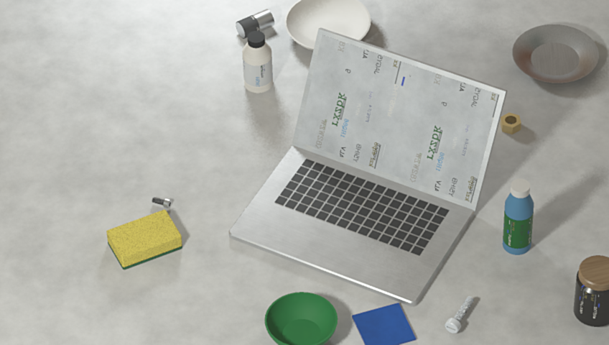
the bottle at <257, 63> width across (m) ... 0.05
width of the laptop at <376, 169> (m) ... 0.34
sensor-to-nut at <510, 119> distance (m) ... 3.86
